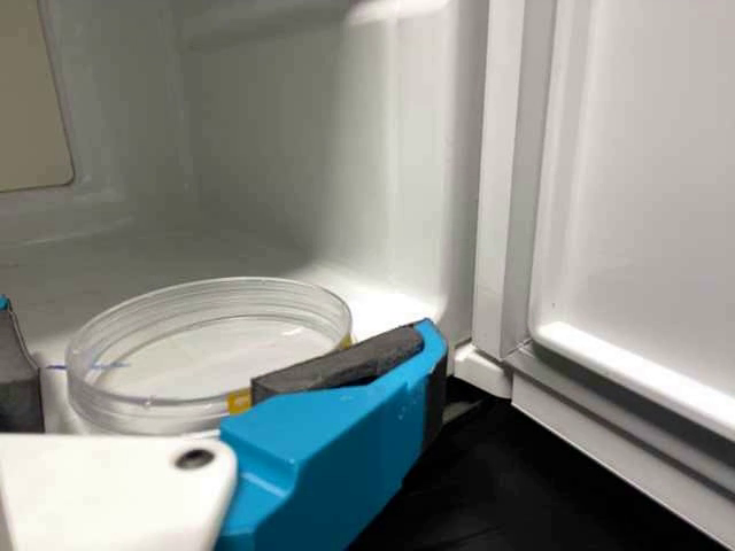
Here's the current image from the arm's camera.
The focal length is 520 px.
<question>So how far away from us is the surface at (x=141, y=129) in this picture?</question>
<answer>roughly 36.8 cm</answer>
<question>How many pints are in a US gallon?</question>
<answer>Eight pints.</answer>
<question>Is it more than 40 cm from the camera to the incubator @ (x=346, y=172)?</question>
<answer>no</answer>
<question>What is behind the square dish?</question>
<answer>The dish is round; behind it is the white compartment's interior.</answer>
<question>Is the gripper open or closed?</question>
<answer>The gripper is open, with its jaws spread apart.</answer>
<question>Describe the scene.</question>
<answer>A clear, round, shallow dish sits at the opening of a white, box-like compartment whose door is open on the right. A gripper with blue and dark grey jaws reaches in around the dish. Below the compartment is a dark surface.</answer>
